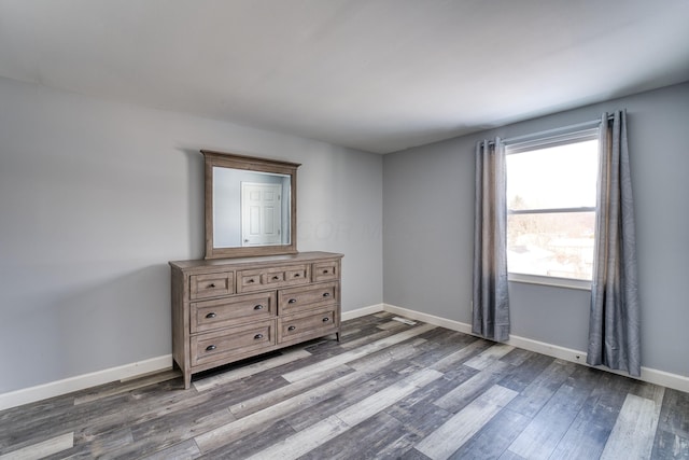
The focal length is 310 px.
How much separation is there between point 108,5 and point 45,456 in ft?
8.10

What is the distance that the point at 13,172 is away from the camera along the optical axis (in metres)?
2.31

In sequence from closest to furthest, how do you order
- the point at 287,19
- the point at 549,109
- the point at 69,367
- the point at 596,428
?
the point at 287,19 → the point at 596,428 → the point at 69,367 → the point at 549,109

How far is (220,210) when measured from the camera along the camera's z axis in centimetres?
318

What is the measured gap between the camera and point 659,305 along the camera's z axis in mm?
2543

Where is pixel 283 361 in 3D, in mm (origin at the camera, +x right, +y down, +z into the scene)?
(-591, 1275, 3041)

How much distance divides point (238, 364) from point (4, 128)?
258 centimetres

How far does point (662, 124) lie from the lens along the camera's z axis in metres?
2.53

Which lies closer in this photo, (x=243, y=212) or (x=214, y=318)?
(x=214, y=318)

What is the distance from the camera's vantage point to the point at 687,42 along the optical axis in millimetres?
1858

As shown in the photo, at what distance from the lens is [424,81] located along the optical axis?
2359mm

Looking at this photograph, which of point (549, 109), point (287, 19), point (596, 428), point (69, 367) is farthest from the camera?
point (549, 109)

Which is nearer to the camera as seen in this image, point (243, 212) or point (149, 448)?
point (149, 448)

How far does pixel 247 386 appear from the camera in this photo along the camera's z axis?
8.43 ft

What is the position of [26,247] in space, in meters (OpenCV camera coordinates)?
(-2.39, 0.13, 2.35)

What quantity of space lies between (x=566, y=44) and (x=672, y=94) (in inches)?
55.1

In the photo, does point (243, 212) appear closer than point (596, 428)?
No

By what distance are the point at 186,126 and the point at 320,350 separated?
2.62 meters

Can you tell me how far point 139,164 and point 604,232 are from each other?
4133mm

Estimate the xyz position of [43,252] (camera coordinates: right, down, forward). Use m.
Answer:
(-2.32, 0.17, 2.41)

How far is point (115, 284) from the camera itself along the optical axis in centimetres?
269

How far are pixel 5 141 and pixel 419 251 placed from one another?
164 inches

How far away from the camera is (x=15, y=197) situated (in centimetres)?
231
